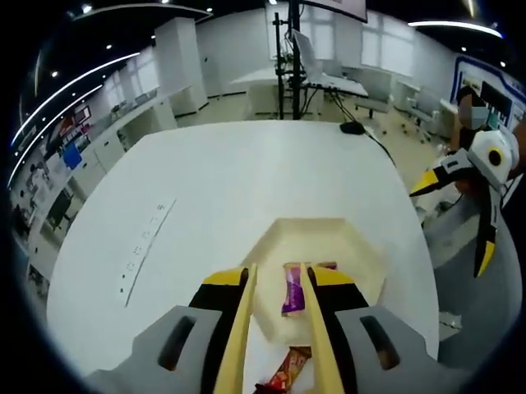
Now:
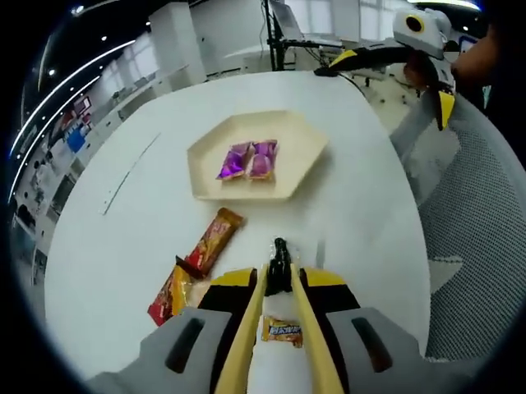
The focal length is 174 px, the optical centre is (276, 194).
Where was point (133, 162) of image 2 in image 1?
[146, 241]
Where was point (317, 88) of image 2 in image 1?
[352, 156]
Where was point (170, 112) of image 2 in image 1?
[180, 164]
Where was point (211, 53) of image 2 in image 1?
[214, 75]
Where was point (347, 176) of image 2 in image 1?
[394, 293]
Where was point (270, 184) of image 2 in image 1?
hidden
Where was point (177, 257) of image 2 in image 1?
[258, 384]
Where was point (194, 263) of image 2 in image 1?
[277, 387]
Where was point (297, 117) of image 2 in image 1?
[355, 228]
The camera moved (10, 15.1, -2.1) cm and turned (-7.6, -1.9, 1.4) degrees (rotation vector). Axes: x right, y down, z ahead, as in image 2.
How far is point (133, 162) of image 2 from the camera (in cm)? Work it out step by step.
Match in image 1: (146, 241)
Lens distortion: too large to triangulate
Depth by eye ≈ 33.4 cm
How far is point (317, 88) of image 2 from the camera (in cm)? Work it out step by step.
Match in image 1: (352, 156)
Lens distortion: too large to triangulate
Depth by eye ≈ 44.4 cm
